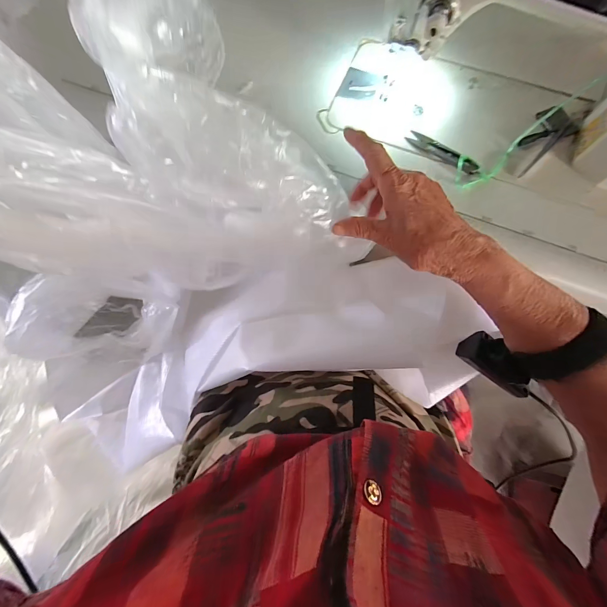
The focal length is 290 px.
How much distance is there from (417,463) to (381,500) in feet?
0.17

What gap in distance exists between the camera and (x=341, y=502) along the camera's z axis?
0.19 metres

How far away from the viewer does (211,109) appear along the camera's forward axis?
0.27 metres

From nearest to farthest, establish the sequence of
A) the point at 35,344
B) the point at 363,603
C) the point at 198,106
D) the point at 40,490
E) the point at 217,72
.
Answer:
the point at 363,603
the point at 198,106
the point at 217,72
the point at 35,344
the point at 40,490

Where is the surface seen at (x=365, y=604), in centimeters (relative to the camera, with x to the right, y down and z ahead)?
(3.2, 15.5, 15.0)

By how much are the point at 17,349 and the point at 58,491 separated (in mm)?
612

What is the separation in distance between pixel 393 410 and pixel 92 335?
0.61 meters

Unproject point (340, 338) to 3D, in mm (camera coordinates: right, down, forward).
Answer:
(45, 43, 360)

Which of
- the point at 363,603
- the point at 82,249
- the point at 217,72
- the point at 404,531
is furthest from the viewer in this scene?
the point at 217,72

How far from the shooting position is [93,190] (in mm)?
227

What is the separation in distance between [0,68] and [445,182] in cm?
40.8

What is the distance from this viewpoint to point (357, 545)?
0.17 meters

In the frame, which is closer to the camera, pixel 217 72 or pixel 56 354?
pixel 217 72

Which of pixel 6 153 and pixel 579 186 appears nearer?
pixel 6 153

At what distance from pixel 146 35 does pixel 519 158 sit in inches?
17.00

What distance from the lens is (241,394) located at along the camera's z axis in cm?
38.8

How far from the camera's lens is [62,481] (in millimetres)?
848

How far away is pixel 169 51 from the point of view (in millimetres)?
284

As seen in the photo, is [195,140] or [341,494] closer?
[341,494]

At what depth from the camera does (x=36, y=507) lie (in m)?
0.77

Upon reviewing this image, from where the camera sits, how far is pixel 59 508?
0.83 m

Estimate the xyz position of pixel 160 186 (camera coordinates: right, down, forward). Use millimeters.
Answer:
(-130, -107, 265)

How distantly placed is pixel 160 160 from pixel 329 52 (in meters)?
0.34
